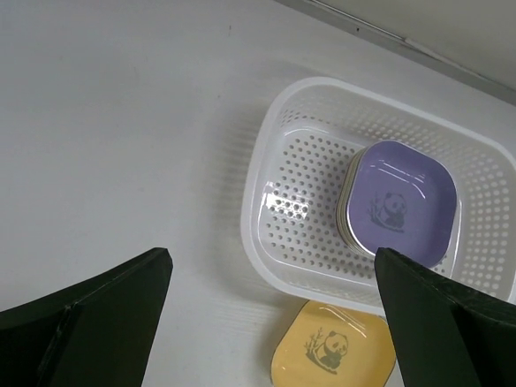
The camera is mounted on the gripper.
Q: In which direction, left or right, would the purple plate at (403,198) travel across the frame if it were taken away from the middle?
a) left b) right
A: b) right
Q: Which side of the image centre has room free of the purple plate at (403,198), right or left?
a) right b) left
A: b) left
